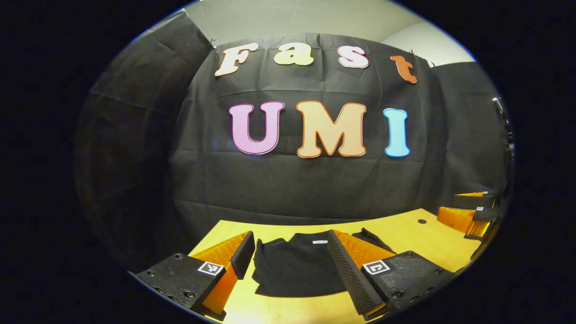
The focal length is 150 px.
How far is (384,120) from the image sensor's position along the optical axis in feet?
2.032

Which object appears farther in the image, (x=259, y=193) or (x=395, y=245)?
(x=259, y=193)

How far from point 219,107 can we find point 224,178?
1.433ft

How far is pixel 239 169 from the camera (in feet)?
2.278

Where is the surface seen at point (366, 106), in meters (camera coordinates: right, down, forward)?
(0.406, -0.327, 0.637)

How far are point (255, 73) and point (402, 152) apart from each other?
36.46 inches

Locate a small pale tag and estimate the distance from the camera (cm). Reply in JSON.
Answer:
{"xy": [320, 242], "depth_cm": 40.6}

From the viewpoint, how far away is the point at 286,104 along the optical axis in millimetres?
658

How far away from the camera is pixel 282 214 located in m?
0.701

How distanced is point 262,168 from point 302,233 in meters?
0.372

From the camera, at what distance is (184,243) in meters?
0.634

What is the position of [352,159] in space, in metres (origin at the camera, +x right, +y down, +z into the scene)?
(0.306, -0.012, 0.661)

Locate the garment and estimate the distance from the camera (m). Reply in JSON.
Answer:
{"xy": [295, 270], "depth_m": 0.266}

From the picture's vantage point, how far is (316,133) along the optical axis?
2.155 feet

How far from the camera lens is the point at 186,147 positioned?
0.691 m

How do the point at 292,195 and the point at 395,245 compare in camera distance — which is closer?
the point at 395,245

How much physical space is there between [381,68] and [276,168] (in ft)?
3.045

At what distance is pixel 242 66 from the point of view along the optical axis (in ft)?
2.231
